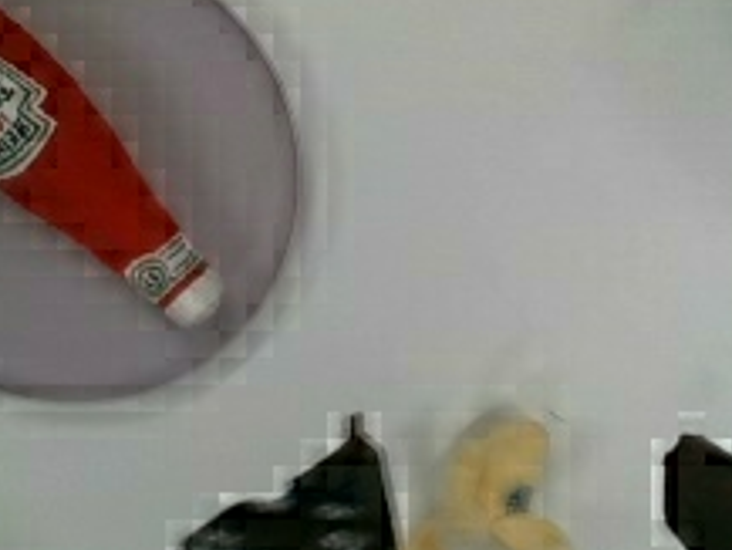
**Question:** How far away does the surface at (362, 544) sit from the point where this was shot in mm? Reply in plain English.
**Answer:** About 119 mm from the camera.

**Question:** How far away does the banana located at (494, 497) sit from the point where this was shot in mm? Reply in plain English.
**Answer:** About 581 mm from the camera.

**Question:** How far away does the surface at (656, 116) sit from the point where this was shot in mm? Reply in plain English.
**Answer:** About 590 mm from the camera.

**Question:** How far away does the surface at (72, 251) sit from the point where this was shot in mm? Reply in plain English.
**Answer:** About 540 mm from the camera.

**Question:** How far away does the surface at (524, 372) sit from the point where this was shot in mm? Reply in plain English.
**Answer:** About 584 mm from the camera.

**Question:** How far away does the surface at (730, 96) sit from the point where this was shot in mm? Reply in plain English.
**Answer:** About 594 mm from the camera.

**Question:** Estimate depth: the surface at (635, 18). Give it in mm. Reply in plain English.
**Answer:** Approximately 590 mm.

